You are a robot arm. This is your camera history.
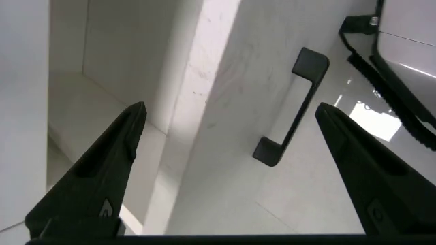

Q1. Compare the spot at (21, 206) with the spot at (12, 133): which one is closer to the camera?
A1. spot at (12, 133)

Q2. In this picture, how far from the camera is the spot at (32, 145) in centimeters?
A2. 17.7

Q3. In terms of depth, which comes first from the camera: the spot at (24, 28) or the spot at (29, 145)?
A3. spot at (24, 28)

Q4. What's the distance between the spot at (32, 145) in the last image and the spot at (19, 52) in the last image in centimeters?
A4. 7.4

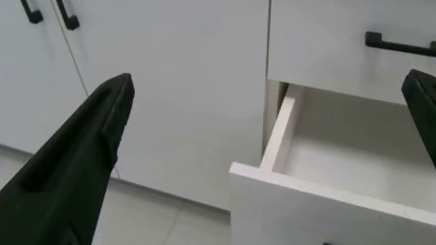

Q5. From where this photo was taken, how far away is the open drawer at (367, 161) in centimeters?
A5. 62.6

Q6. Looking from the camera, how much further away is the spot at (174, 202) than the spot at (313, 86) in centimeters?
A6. 42.9

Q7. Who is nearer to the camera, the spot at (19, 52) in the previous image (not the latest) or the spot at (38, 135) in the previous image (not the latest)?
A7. spot at (19, 52) in the previous image (not the latest)

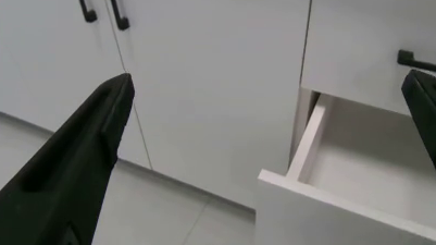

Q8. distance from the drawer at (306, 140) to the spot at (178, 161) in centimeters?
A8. 41.5

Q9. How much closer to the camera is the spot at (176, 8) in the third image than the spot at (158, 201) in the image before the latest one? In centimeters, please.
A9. 37.9

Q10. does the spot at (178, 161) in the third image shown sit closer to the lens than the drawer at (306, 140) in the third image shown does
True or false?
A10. false

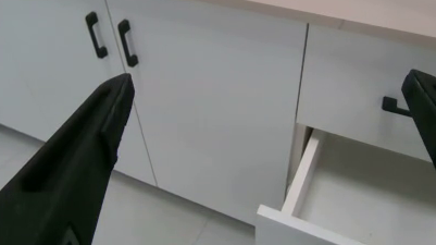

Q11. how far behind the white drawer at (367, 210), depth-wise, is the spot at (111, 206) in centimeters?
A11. 40.5

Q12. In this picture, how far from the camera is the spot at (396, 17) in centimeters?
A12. 45.3

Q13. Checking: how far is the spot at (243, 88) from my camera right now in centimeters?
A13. 63.3

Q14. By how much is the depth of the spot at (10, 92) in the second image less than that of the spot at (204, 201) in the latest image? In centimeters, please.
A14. 13.4

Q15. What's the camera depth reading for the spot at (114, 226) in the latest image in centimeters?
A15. 105.0

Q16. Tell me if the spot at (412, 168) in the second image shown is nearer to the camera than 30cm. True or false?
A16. false

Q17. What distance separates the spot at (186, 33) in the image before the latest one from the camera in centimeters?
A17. 60.7

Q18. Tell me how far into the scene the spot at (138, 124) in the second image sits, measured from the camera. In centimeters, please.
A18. 73.3

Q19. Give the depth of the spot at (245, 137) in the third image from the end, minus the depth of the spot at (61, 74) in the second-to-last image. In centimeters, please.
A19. -20.1

